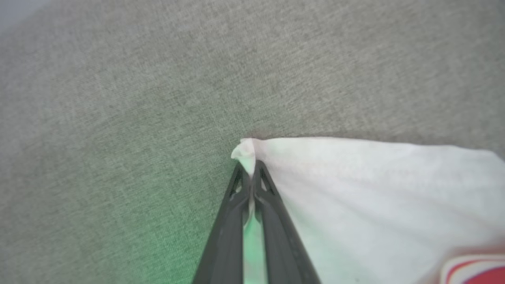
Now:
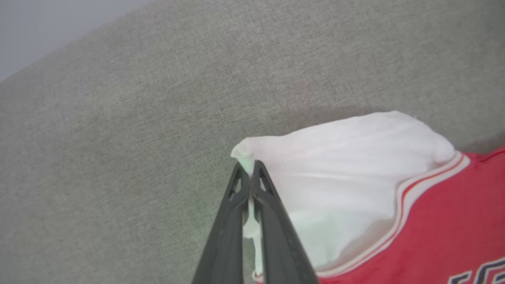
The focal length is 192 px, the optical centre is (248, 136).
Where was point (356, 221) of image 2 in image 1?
out of view
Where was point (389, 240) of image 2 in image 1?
out of view
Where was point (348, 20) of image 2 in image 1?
[365, 8]
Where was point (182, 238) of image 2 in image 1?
out of view
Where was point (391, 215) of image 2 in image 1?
out of view
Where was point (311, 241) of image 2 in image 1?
out of view
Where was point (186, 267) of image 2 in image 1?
out of view
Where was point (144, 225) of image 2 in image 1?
out of view
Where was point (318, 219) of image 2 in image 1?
out of view
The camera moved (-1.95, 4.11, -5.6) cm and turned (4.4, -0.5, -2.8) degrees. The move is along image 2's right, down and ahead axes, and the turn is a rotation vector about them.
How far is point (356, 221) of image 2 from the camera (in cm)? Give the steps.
Match in image 1: out of view, so can't triangulate
Depth ≈ 13.5 cm
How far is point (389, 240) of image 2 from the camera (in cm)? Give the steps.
Match in image 1: out of view, so can't triangulate
Depth ≈ 13.7 cm
